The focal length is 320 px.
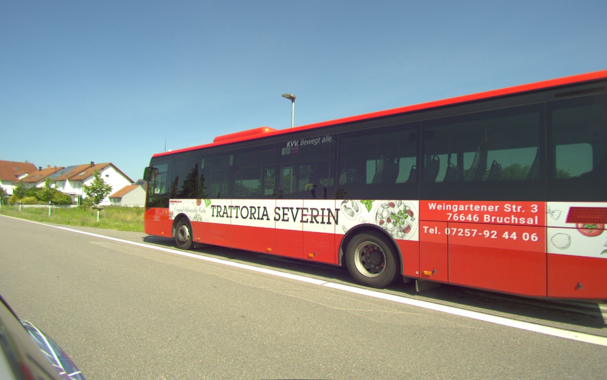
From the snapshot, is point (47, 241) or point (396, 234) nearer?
point (396, 234)

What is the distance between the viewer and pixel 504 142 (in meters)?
5.94

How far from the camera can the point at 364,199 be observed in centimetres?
538

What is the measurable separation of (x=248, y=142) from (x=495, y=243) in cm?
543

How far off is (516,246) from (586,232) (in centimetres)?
69

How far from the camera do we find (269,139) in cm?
709

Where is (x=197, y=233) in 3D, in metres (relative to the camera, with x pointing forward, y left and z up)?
(8.69, 2.78, -1.18)

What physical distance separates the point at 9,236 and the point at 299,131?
45.1 ft

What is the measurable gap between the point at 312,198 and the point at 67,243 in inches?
362

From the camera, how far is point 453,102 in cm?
465

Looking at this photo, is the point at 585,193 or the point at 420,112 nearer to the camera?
the point at 585,193

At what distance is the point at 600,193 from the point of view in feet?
11.5

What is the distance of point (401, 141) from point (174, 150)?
6730 millimetres

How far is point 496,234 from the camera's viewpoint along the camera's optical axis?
4.11 m

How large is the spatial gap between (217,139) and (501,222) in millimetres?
6800

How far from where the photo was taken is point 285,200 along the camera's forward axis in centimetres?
653

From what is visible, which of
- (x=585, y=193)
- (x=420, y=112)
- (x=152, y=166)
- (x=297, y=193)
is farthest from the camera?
(x=152, y=166)

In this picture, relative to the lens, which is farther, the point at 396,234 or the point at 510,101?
the point at 396,234

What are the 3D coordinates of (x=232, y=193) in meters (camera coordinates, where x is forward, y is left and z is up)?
(7.78, 1.63, -0.10)

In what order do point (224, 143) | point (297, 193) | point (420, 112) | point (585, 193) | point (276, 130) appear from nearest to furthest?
point (585, 193), point (420, 112), point (297, 193), point (276, 130), point (224, 143)

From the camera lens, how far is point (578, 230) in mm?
3600

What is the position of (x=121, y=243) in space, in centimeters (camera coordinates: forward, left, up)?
(1040, 585, -174)

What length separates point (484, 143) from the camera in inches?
249
